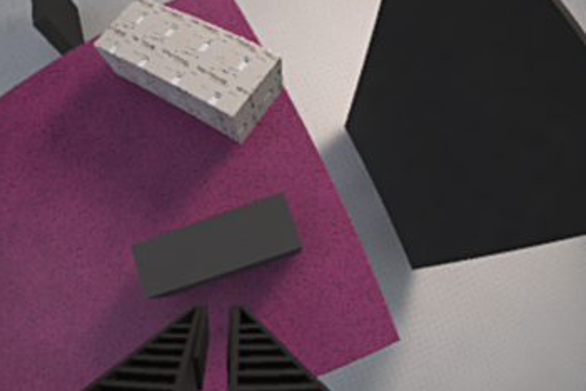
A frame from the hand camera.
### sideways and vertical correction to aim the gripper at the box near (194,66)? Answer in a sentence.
I'd say 5.1 centimeters to the left and 11.8 centimeters up.

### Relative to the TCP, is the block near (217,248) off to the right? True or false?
false

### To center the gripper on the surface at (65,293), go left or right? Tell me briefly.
Confirmed: left.

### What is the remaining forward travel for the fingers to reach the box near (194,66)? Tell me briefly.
33.5 centimeters.

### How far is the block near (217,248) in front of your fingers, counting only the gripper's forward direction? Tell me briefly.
Estimated 23.5 centimeters.

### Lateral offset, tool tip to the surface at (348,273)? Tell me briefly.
Roughly 12.8 centimeters to the right for the surface at (348,273).

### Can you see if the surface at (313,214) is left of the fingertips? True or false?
false

